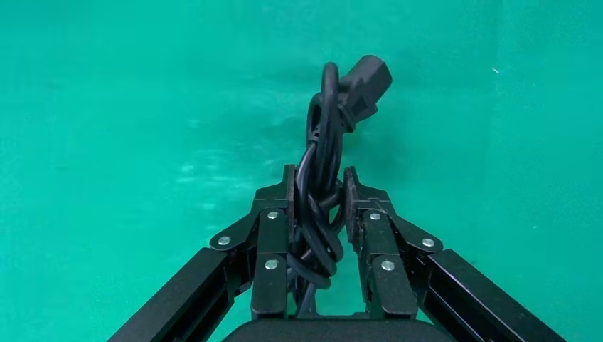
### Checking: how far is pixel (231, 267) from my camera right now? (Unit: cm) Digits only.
10.5

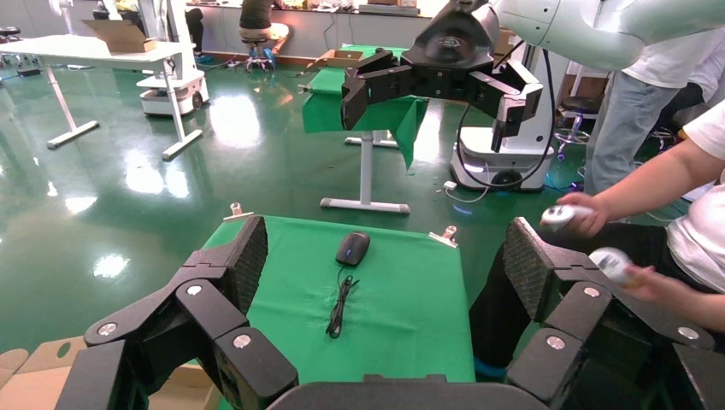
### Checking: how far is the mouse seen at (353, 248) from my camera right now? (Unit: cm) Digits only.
83.5

